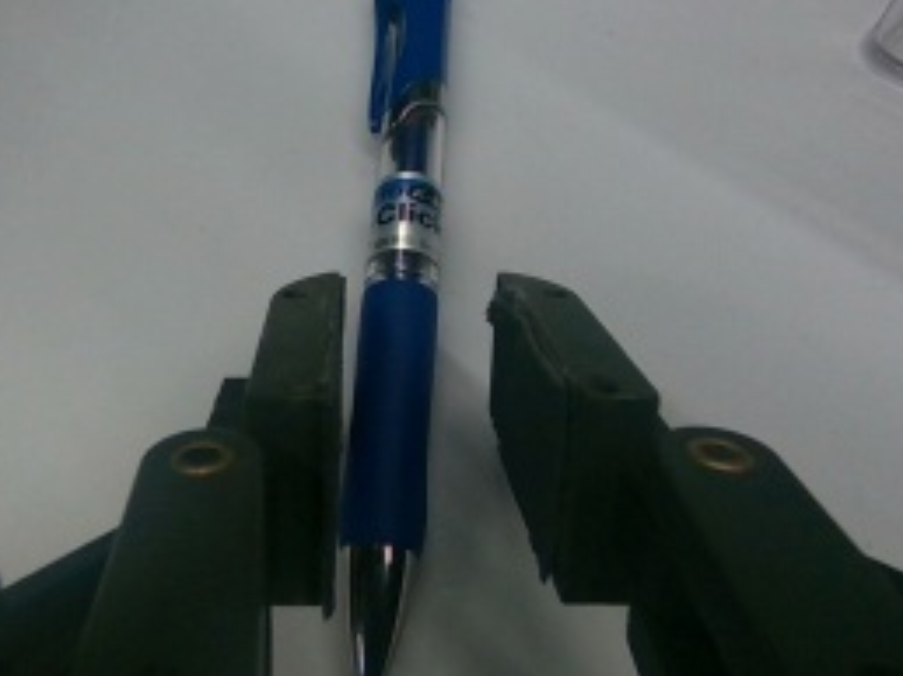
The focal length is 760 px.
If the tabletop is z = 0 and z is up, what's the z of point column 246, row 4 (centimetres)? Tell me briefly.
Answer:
Its height is 0.0 centimetres.
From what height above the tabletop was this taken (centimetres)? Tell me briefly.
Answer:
It's 10.5 centimetres up.
